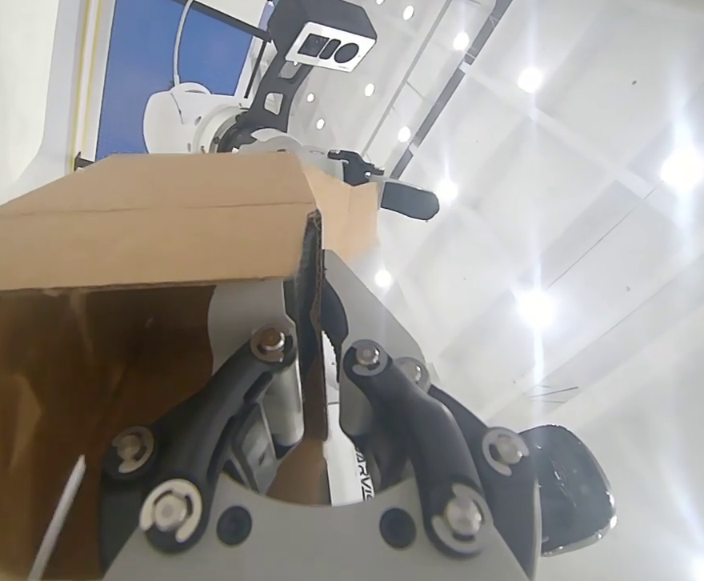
- Measure point column 432, row 565 to point column 494, row 100, straight line. Measure in meters.
= 5.90
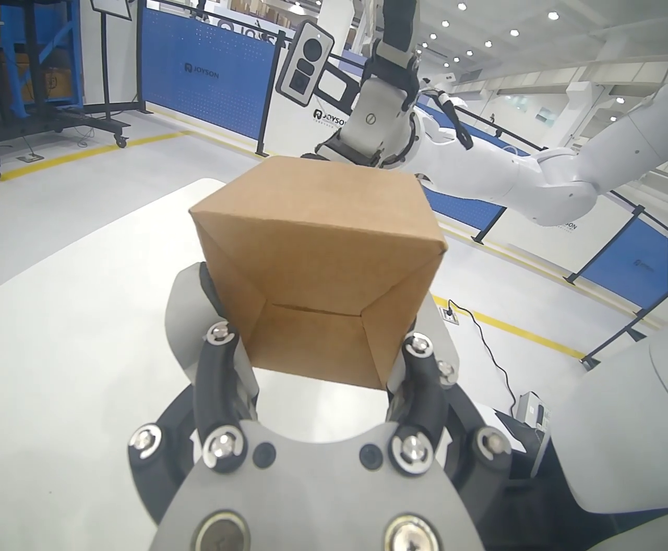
- Measure point column 352, row 141 to point column 220, row 412, straight line. Measure in meters.
= 0.23
